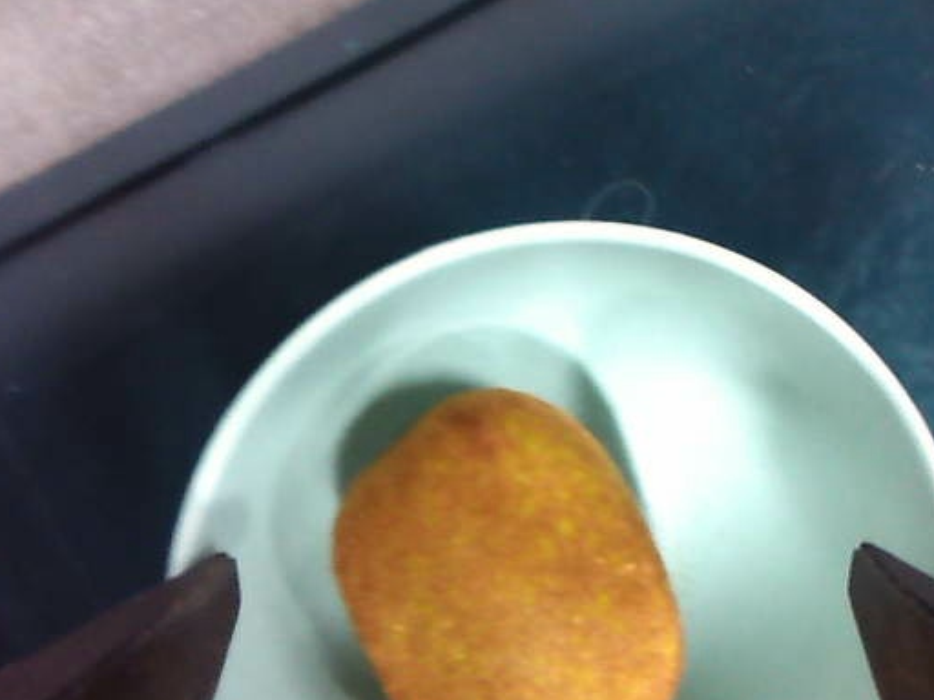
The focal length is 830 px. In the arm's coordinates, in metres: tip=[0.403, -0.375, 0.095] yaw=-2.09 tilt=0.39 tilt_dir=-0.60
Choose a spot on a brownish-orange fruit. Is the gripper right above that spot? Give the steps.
Brownish-orange fruit: pixel (508, 589)
Spot straight below the gripper: (550, 550)
Gap right in the picture ~ -0.008 m
Gap up in the picture ~ -0.006 m
Picture right, in the arm's axes = (cos(yaw), sin(yaw)) = (cos(-2.09), sin(-2.09)) = (-0.496, -0.868)
Picture up, in the arm's axes = (-sin(yaw), cos(yaw)) = (0.868, -0.496)
Move = gap right * picture right + gap up * picture up = -0.008 * (-0.496, -0.868) + (-0.006) * (0.868, -0.496) = (-0.001, 0.010) m
Target = tip + move = (0.403, -0.375) + (-0.001, 0.010) = (0.402, -0.365) m
Distance to move = sqrt((-0.001)**2 + 0.010**2) = 0.010 m
Lined up (within 0.02 m)? 0.010 < 0.02, so yes
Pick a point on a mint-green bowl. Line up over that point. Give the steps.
Mint-green bowl: pixel (756, 427)
Spot straight below the gripper: (550, 550)
Gap right in the picture ~ 0.045 m
Gap up in the picture ~ 0.020 m
Picture right, in the arm's axes = (cos(yaw), sin(yaw)) = (cos(-2.09), sin(-2.09)) = (-0.496, -0.868)
Picture up, in the arm's axes = (-sin(yaw), cos(yaw)) = (0.868, -0.496)
Move = gap right * picture right + gap up * picture up = 0.045 * (-0.496, -0.868) + 0.020 * (0.868, -0.496) = (-0.005, -0.049) m
Target = tip + move = (0.403, -0.375) + (-0.005, -0.049) = (0.398, -0.424) m
Distance to move = sqrt((-0.005)**2 + (-0.049)**2) = 0.049 m
Lined up before moving (within 0.02 m)? 0.049 >= 0.02, so no
